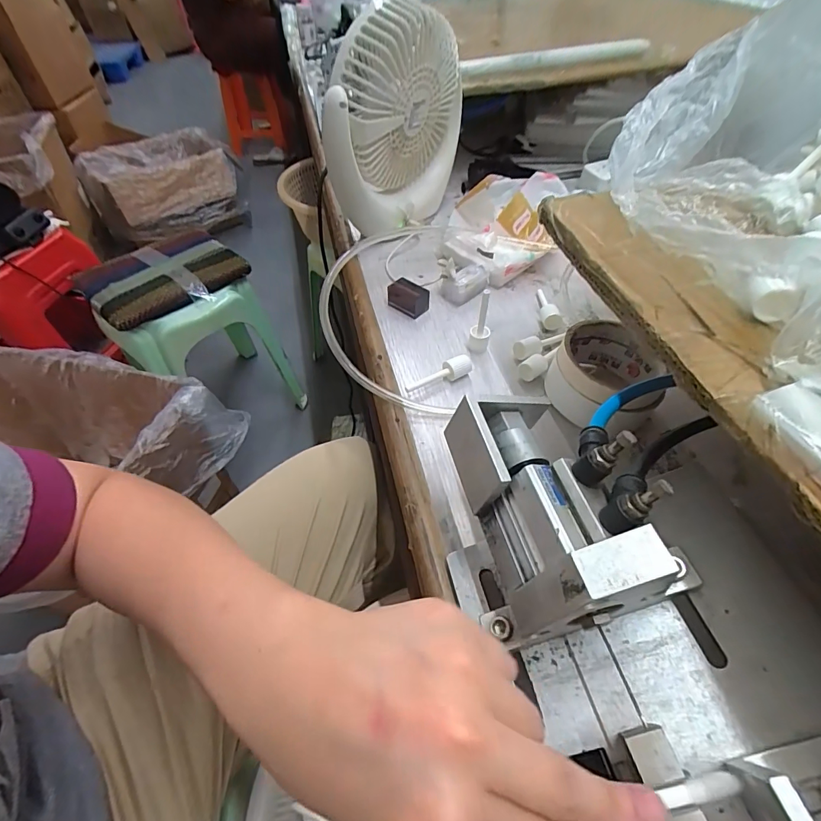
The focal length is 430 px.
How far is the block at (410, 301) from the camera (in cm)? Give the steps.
Edge pixels: (388, 286), (428, 309)
Physical span ~ 4.9 cm
Span in pixels = sqrt((428 - 388)**2 + (309 - 286)**2) = 46 px
Depth = focal length * physical span / span in pixels = 430 * 4.9 / 46 = 45.8 cm
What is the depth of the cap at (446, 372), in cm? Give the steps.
Edge pixels: (407, 391), (471, 361)
Physical span ~ 6.3 cm
Span in pixels = sqrt((471 - 407)**2 + (391 - 361)**2) = 71 px
Depth = focal length * physical span / span in pixels = 430 * 6.3 / 71 = 38.2 cm
